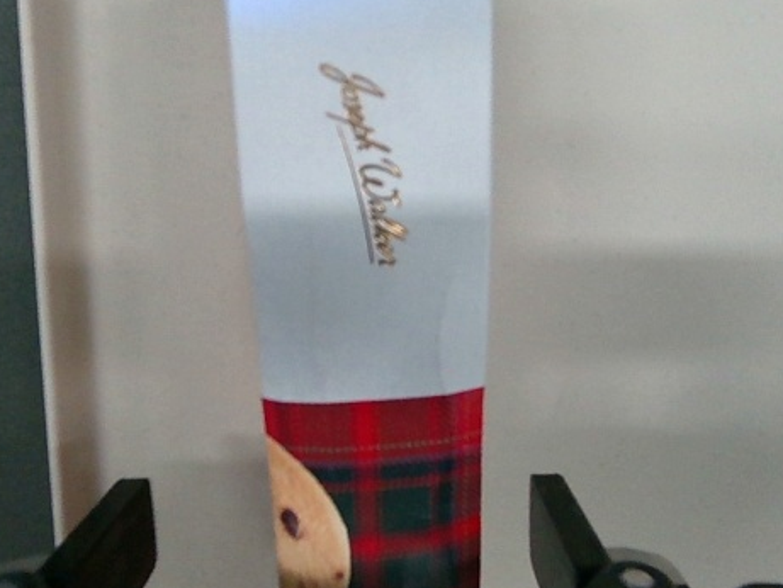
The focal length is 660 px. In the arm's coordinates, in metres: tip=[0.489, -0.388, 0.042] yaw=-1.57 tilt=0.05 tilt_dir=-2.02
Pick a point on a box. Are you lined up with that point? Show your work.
Box: at (398, 498)
Spot straight below the gripper: (336, 480)
Gap right in the image ≈ 0.013 m
Gap up in the image ≈ 0.014 m (as if seen from straight overhead; perspective puts the point's pixel below the landing spot)
Image right, in the arm's axes = (cos(yaw), sin(yaw)) = (cos(-1.57), sin(-1.57)) = (0.001, -1.000)
Image up, in the arm's axes = (-sin(yaw), cos(yaw)) = (1.000, 0.001)
Move = gap right × image right + gap up × image up = 0.013 × (0.001, -1.000) + 0.014 × (1.000, 0.001) = (0.014, -0.013) m
Target = tip + move = (0.489, -0.388) + (0.014, -0.013) = (0.503, -0.401) m
Length of the move = √(0.014² + (-0.013)²) = 0.019 m
Lined up (within 0.02 m)? 0.019 < 0.02, so yes
